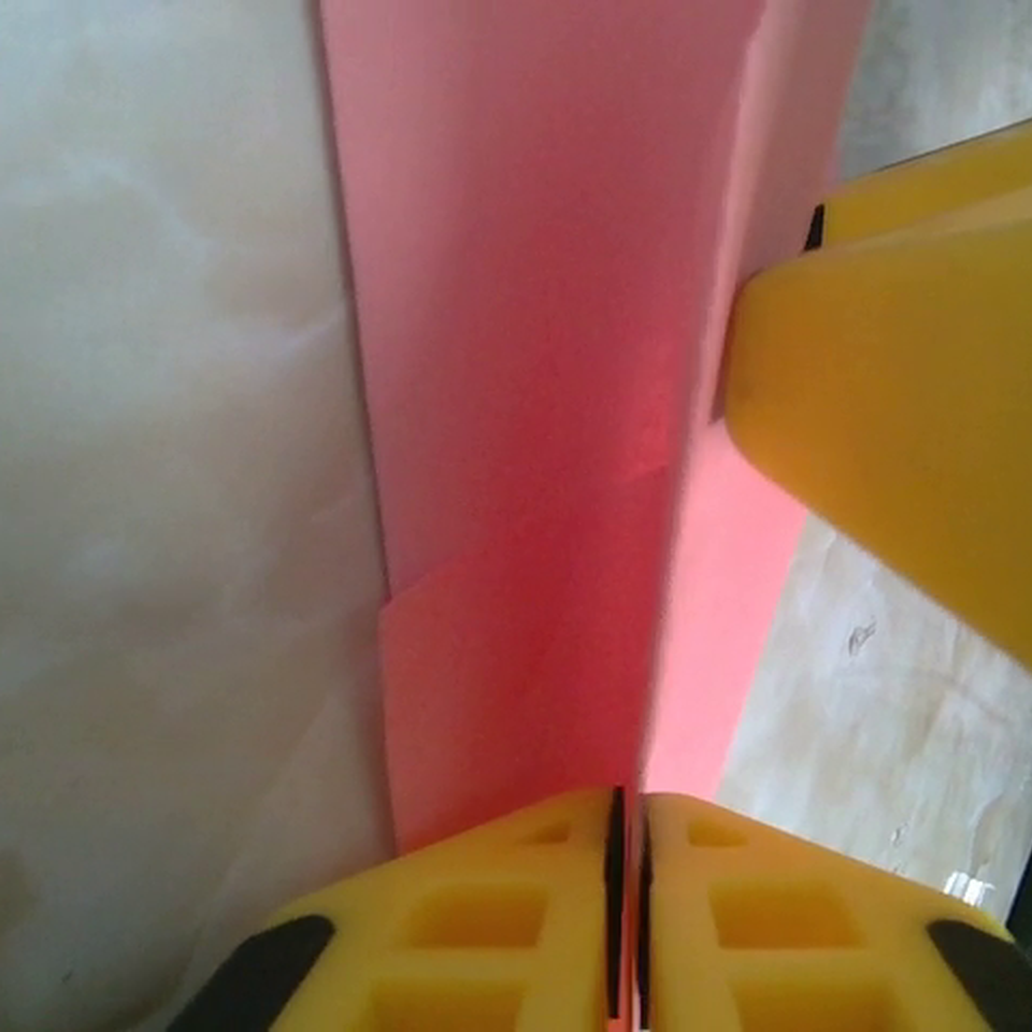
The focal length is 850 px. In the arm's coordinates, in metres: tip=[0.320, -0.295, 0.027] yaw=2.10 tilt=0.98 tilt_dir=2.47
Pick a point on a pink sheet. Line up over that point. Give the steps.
Pink sheet: pixel (575, 170)
Going straight down, the gripper lands at: (549, 801)
Gap right in the picture: about -0.011 m (measured parallel to the ground, though from here the point appears right of the landing spot)
Gap up in the picture: about 0.068 m
Picture right, in the arm's axes = (cos(yaw), sin(yaw)) = (cos(2.10), sin(2.10)) = (-0.505, 0.863)
Picture up, in the arm's axes = (-sin(yaw), cos(yaw)) = (-0.863, -0.505)
Move = gap right * picture right + gap up * picture up = -0.011 * (-0.505, 0.863) + 0.068 * (-0.863, -0.505) = (-0.053, -0.044) m
New position = tip + move = (0.320, -0.295) + (-0.053, -0.044) = (0.267, -0.339) m
Length of the move = sqrt((-0.053)^2 + (-0.044)^2) = 0.069 m
Lined up already (within 0.02 m)? 0.069 >= 0.02, so no
